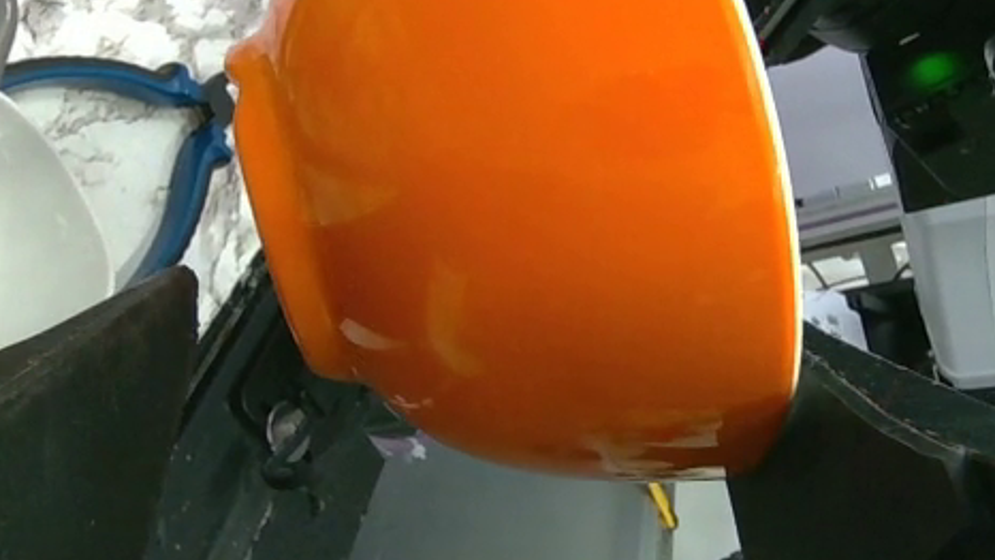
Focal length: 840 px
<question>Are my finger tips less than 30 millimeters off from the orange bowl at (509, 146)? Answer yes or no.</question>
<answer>No.</answer>
